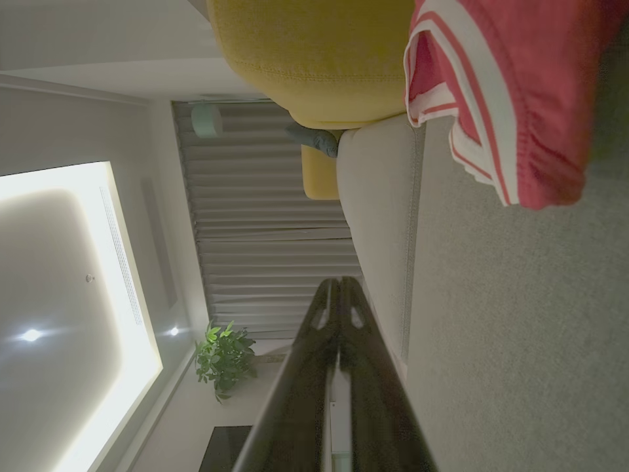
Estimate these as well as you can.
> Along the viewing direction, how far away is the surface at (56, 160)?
2.44 meters.
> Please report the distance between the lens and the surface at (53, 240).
2.42 meters.
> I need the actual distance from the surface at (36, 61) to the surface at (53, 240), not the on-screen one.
1.22 meters.
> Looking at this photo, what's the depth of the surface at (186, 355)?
4.12 meters.
